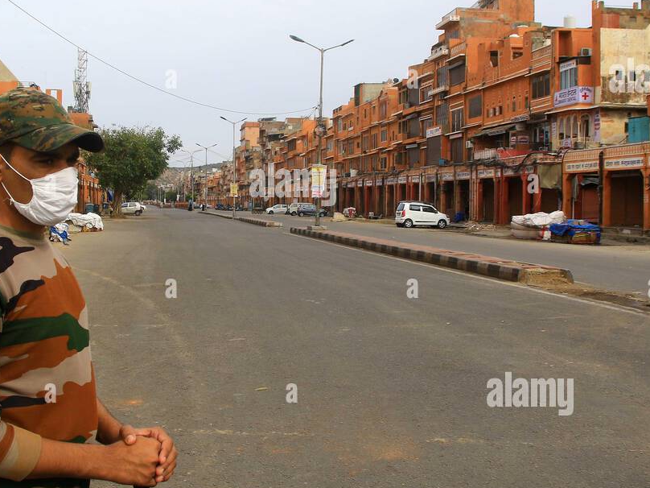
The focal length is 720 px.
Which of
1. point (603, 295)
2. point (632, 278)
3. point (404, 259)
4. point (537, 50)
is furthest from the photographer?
point (537, 50)

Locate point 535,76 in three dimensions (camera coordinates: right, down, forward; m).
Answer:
(13.70, -10.91, 47.48)

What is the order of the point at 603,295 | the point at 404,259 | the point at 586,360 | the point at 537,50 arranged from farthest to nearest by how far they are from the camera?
the point at 537,50 > the point at 404,259 > the point at 603,295 > the point at 586,360

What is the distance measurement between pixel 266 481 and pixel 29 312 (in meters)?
2.83

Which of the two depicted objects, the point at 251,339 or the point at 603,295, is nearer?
the point at 251,339

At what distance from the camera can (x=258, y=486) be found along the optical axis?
4.18m

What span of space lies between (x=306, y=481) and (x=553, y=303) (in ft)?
27.8

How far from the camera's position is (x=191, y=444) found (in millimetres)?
4957

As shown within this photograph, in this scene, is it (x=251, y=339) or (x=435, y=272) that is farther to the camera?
(x=435, y=272)

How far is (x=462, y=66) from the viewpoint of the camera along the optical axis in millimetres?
58399

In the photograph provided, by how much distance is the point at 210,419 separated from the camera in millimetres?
5536

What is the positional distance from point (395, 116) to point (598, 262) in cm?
5402

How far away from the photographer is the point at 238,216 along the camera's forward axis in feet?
234

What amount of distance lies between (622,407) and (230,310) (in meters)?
6.27

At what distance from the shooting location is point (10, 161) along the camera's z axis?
6.23ft

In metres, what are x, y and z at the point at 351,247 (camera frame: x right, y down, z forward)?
(0.97, 0.13, 27.42)

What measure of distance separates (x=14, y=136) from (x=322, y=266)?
16430mm

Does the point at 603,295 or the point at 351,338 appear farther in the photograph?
the point at 603,295

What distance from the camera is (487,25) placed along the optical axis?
66.1 meters

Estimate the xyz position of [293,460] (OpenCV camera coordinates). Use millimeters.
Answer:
(-206, 1377, 4649)

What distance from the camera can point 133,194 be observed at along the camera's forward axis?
7368 cm

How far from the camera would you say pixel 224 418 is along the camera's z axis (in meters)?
5.55

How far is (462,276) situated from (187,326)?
331 inches
